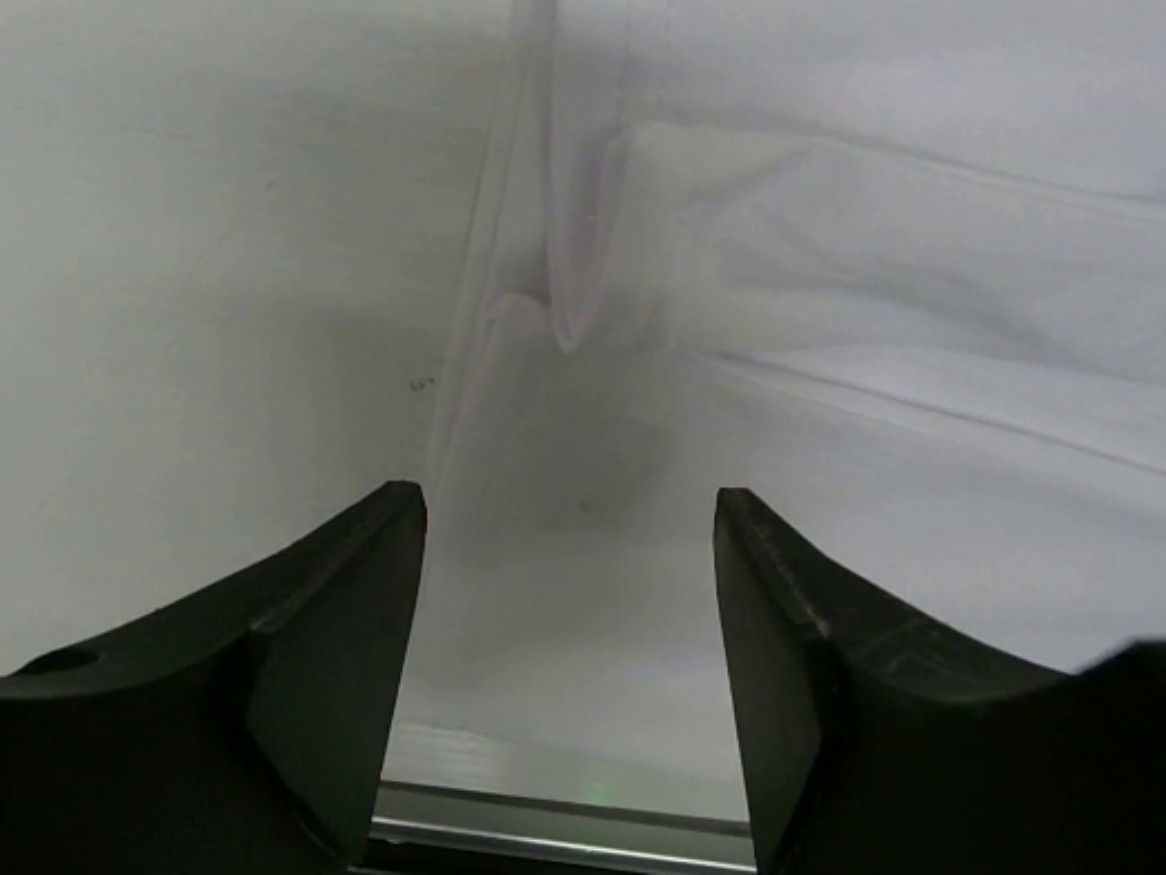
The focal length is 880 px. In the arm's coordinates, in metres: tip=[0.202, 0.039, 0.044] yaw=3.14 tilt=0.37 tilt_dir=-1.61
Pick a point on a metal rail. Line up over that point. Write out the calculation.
Metal rail: at (568, 827)
Where the gripper would land: (568, 399)
Offset right in the picture ≈ -0.004 m
Offset up in the picture ≈ -0.148 m
Picture right, in the arm's axes = (cos(yaw), sin(yaw)) = (cos(3.14), sin(3.14)) = (-1.000, 0.002)
Picture up, in the arm's axes = (-sin(yaw), cos(yaw)) = (-0.002, -1.000)
Move = offset right × picture right + offset up × picture up = -0.004 × (-1.000, 0.002) + (-0.148) × (-0.002, -1.000) = (0.004, 0.148) m
New position = tip + move = (0.202, 0.039) + (0.004, 0.148) = (0.206, 0.187) m
Length of the move = √(0.004² + 0.148²) = 0.148 m
Lined up before the move (within 0.02 m)? 0.148 ≥ 0.02, so no
